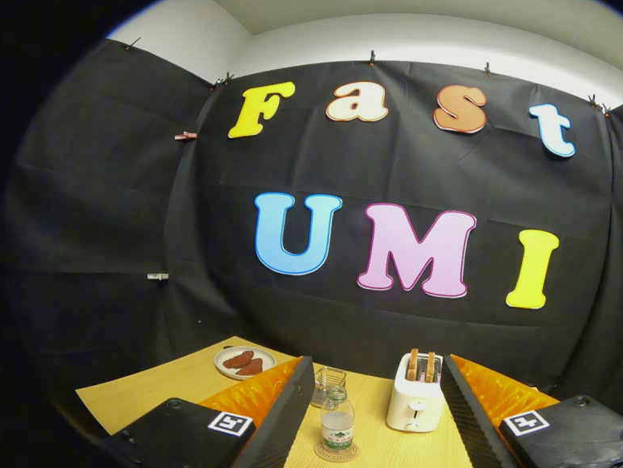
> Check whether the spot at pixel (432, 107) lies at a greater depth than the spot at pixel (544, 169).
yes
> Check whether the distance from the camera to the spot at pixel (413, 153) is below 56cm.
no
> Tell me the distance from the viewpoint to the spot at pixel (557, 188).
57.3cm
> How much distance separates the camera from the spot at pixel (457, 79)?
74.3cm
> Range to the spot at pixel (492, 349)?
61.3cm
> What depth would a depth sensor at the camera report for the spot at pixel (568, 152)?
55.4cm
